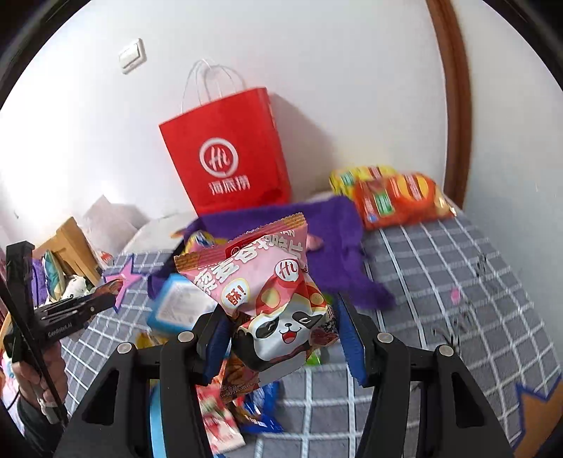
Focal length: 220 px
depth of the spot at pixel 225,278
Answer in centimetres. Close to 9.4 centimetres.
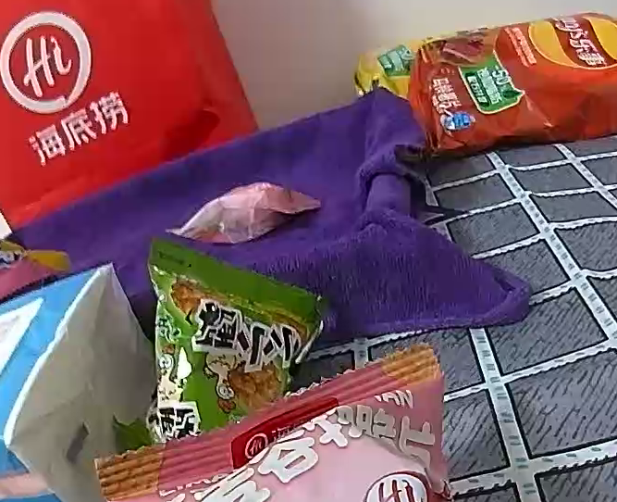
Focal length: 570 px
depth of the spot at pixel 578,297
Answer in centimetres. Close to 18.8 centimetres.
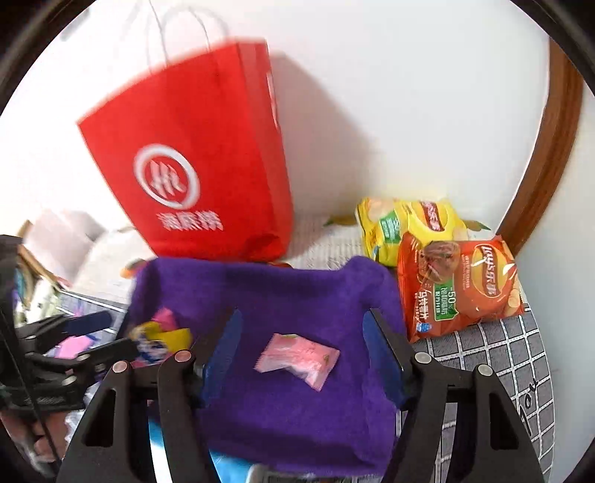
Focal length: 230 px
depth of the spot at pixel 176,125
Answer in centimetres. Close to 16.0 centimetres.
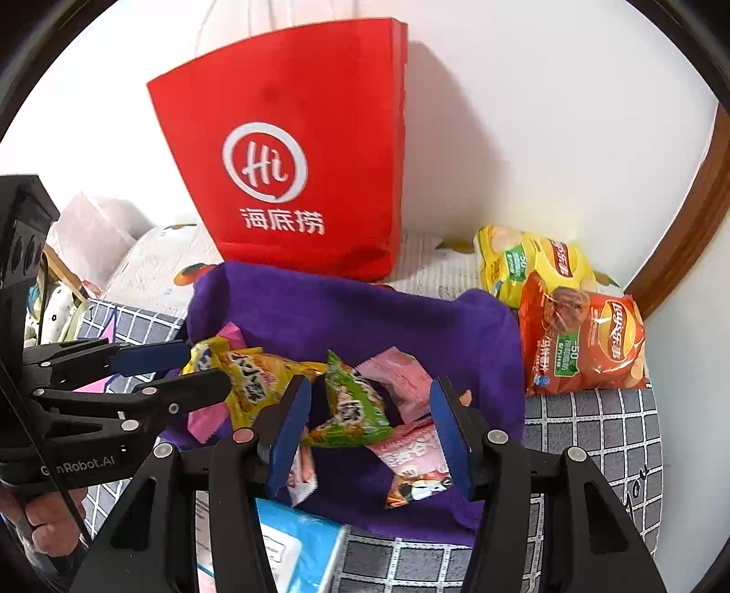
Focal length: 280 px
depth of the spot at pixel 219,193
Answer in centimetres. Close to 24.1 centimetres.
